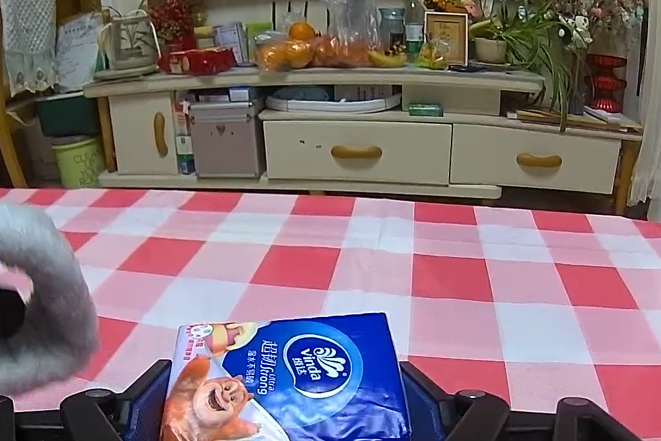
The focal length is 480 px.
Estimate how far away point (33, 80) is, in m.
1.39
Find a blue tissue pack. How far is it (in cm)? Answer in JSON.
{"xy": [292, 394], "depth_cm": 11.6}
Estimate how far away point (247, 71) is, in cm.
126.0
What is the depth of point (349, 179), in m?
1.32
